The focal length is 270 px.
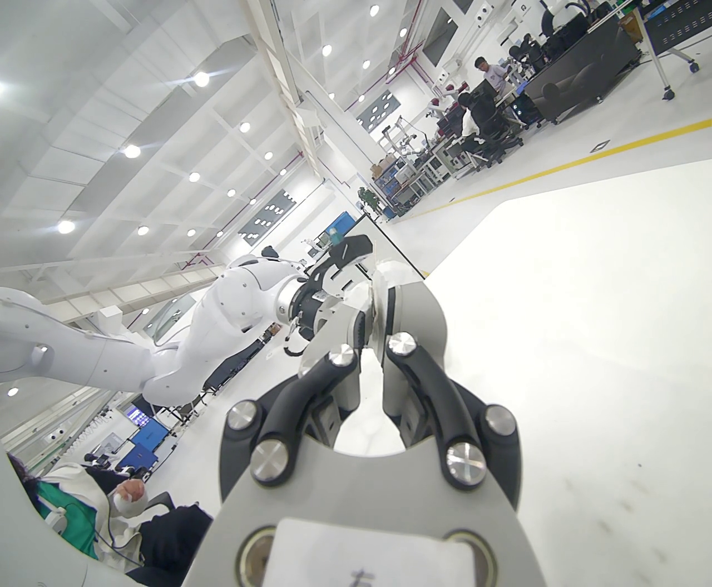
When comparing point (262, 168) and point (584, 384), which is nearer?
point (584, 384)

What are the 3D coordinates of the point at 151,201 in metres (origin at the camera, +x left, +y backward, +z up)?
(3.192, -3.892, 1.305)

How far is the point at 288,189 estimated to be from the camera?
18.908 feet

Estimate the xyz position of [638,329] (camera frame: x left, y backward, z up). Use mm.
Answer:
(-225, -204, -34)

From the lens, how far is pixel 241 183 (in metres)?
5.397

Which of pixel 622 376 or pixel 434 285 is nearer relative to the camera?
pixel 622 376

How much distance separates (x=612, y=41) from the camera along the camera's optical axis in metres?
2.586

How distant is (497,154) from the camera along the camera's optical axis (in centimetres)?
406.8

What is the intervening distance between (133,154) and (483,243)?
4.042 meters

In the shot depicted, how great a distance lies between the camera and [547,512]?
0.162 m

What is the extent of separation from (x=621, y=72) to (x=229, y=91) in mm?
4909

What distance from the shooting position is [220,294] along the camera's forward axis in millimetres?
399

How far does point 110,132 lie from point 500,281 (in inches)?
151.16

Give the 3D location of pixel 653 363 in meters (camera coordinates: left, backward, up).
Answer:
(-0.210, -0.178, -0.055)

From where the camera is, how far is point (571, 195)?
1.428 feet

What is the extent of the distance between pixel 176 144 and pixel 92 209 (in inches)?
52.64

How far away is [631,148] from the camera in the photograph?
1.718m

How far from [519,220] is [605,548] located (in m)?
0.502

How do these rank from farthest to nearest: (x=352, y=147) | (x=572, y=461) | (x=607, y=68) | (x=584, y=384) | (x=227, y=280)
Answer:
(x=352, y=147)
(x=607, y=68)
(x=227, y=280)
(x=584, y=384)
(x=572, y=461)

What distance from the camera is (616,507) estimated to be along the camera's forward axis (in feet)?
0.453

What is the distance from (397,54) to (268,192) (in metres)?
4.151

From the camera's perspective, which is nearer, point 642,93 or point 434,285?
point 434,285

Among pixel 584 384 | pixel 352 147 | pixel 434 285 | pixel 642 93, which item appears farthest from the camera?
pixel 352 147
